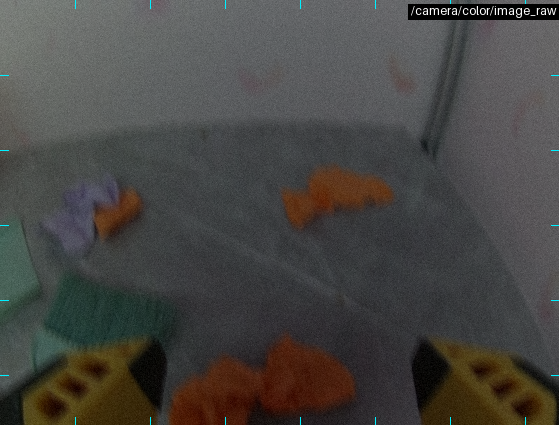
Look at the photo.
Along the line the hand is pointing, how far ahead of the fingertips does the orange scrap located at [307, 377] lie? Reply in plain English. It's 42 millimetres.
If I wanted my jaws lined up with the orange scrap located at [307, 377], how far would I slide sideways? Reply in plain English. Roughly 11 millimetres right for the orange scrap located at [307, 377].
